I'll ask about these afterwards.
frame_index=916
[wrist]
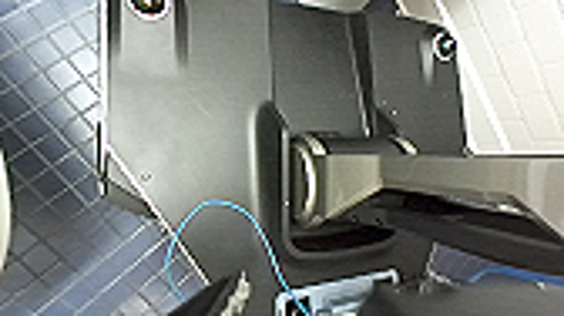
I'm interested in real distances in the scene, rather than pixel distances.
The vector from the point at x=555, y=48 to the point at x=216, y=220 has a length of 89.4 cm.
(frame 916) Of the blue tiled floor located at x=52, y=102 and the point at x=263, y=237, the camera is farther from the blue tiled floor located at x=52, y=102.
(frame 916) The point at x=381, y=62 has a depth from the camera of 54.3 cm.
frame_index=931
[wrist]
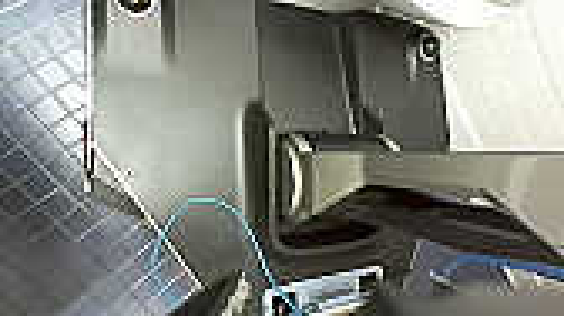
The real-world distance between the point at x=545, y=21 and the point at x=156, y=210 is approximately 93.7 cm.
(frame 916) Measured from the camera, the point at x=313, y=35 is 54.3 cm away.
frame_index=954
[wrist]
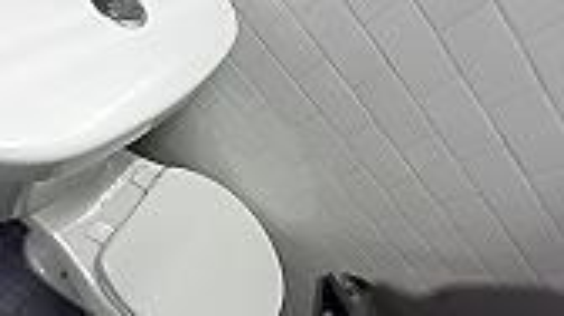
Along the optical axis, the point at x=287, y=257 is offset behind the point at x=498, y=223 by 34.2 cm.
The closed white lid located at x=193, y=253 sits 67.5 cm from the camera.
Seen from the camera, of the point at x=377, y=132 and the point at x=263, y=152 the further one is the point at x=263, y=152.
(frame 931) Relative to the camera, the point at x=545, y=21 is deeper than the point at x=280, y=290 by 25.8 cm.
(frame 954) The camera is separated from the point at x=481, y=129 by 49.4 cm.
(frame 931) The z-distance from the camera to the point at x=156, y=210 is 39.9 cm.
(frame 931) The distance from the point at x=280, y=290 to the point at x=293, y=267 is 4.1 cm.
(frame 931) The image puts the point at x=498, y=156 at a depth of 19.0 cm.
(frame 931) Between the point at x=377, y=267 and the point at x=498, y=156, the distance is 37.6 cm.
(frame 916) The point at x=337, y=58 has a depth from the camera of 55.6 cm.
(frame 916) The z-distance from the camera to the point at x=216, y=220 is 41.3 cm.
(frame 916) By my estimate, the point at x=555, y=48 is 72.4 cm from the camera.
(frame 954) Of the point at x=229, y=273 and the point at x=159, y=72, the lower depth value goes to the point at x=159, y=72.
